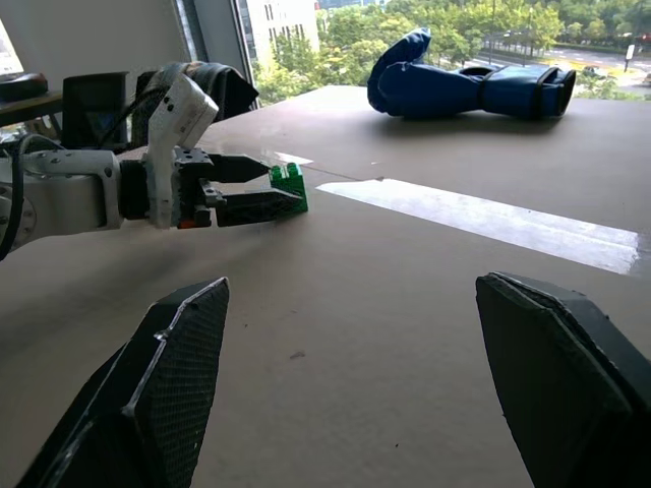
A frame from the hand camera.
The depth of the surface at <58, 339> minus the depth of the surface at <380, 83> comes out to -34 cm.
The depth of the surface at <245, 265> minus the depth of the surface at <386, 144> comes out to -21 cm.
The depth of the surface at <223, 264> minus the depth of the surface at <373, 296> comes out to 6 cm.
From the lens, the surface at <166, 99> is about 31 cm away.
